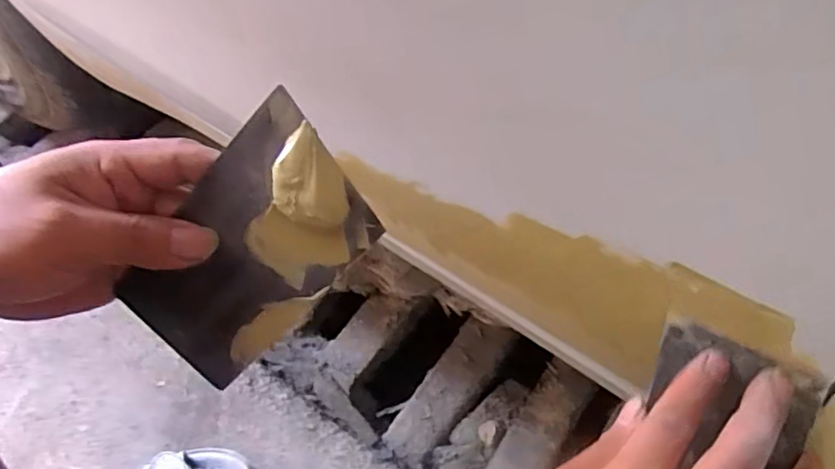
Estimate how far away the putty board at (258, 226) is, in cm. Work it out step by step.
Endpoints: (334, 158), (167, 345)
Physical span ≈ 11.6 cm
Apparent span = √((334 - 167)² + (345 - 158)²) = 251 px
Focal length ≈ 590 px
Depth = focal length · physical span / apparent span = 590 · 11.6 / 251 = 27.3 cm
